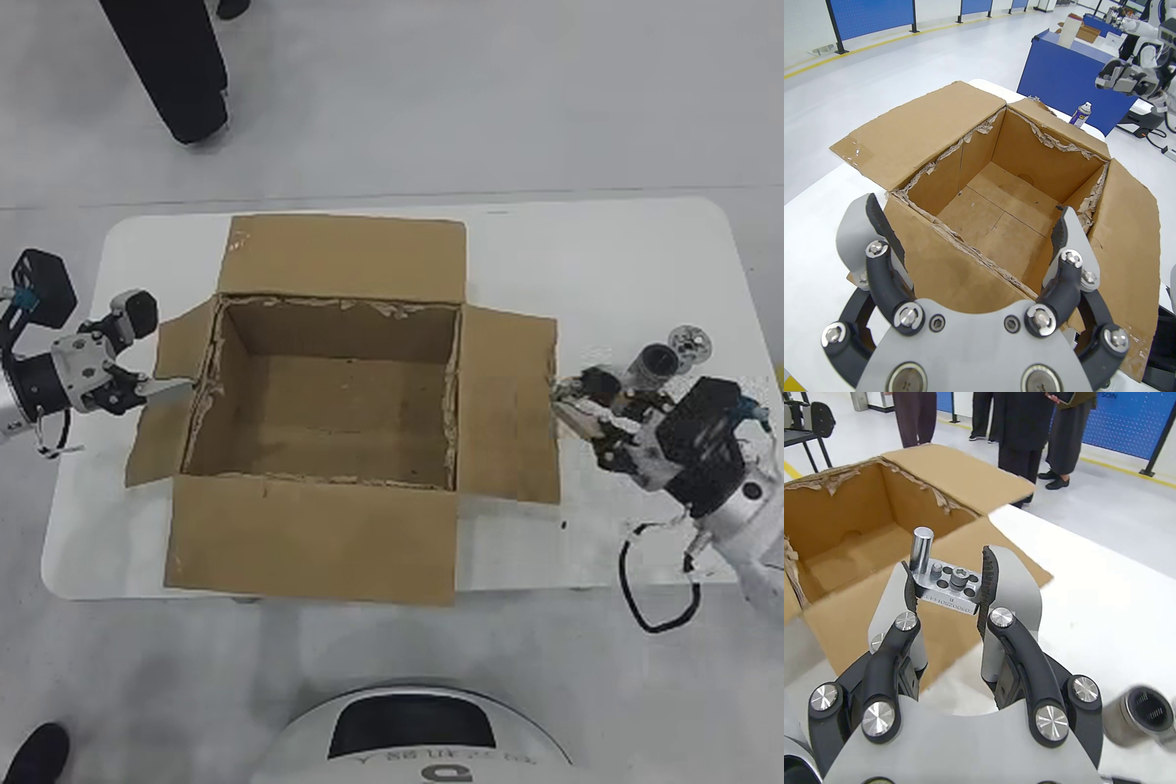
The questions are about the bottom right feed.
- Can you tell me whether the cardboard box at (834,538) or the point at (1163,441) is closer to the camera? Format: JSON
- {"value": "cardboard box at (834,538)"}
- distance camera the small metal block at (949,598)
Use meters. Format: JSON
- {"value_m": 0.118}
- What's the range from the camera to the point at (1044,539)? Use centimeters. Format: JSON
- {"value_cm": 52.1}
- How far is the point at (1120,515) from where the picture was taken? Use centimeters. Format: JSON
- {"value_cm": 176.3}
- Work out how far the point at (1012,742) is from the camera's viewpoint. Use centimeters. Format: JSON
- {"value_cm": 6.1}
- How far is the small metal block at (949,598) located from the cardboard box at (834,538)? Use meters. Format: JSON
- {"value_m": 0.469}
